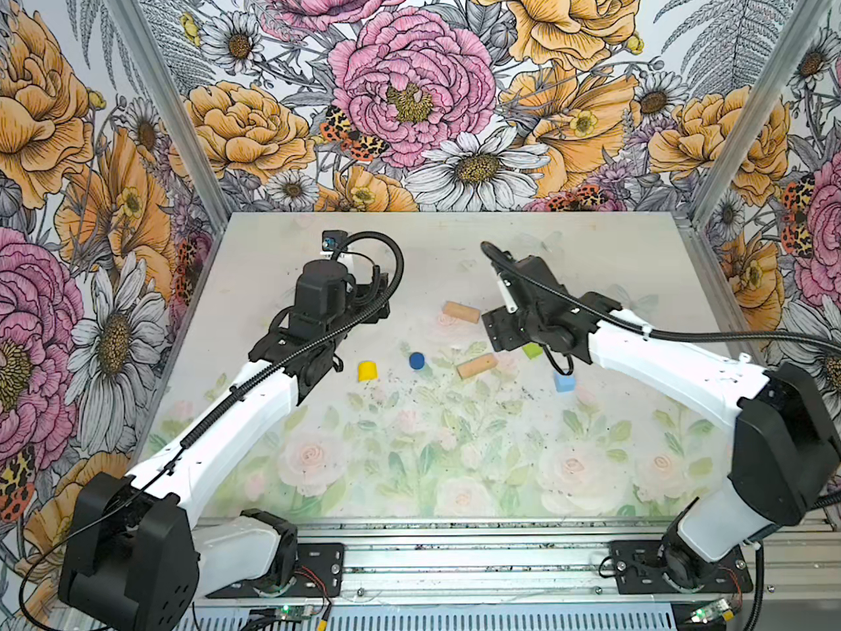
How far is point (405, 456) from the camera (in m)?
0.863
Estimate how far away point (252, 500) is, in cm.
81.5
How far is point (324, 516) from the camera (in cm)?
80.6
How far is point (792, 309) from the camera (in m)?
0.962
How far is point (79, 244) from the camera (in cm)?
77.1
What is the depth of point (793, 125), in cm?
96.8
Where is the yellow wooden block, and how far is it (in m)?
(367, 370), 0.959 m
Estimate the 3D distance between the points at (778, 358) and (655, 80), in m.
0.611
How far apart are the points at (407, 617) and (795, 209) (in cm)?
97.7
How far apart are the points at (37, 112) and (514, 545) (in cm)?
94.1
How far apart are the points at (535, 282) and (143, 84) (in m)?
0.821
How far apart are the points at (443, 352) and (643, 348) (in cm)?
49.9
